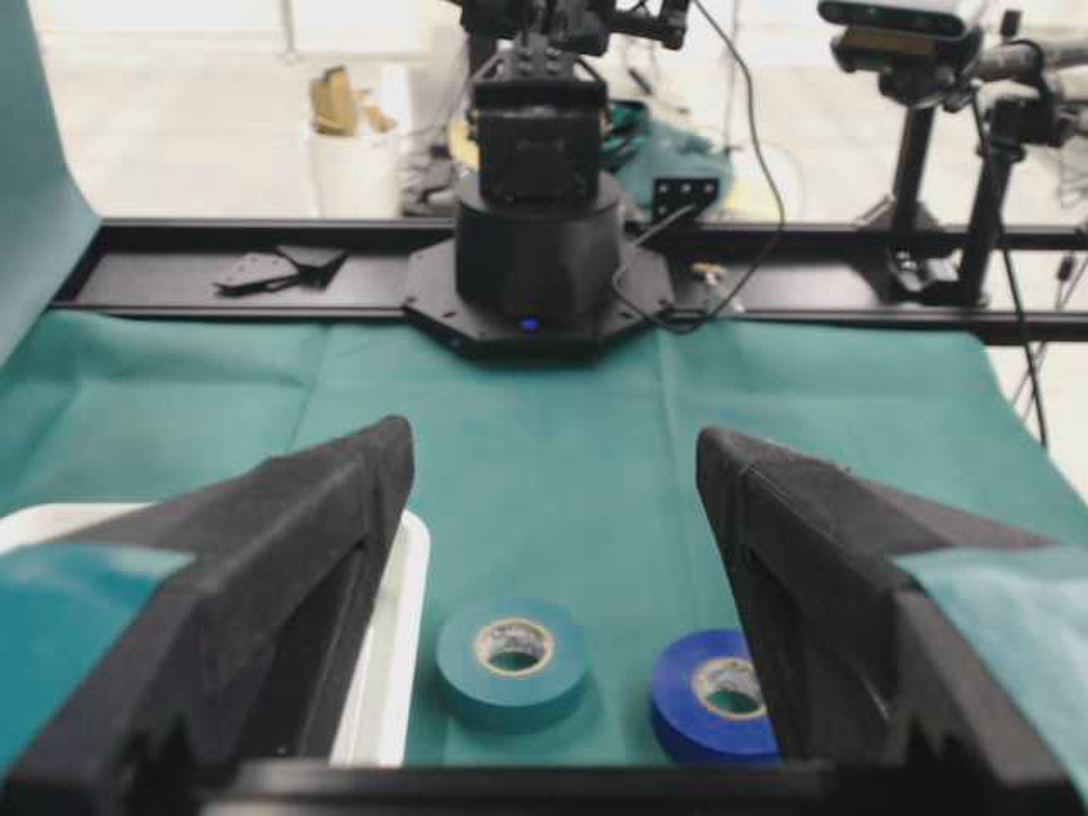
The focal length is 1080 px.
**Let me know whether the teal roll at pixel x=512, y=655 exceeds 5 cm in width.**
Yes.

**From where this photo was taken, how far away is the teal roll at pixel x=512, y=655?**
52.9 cm.

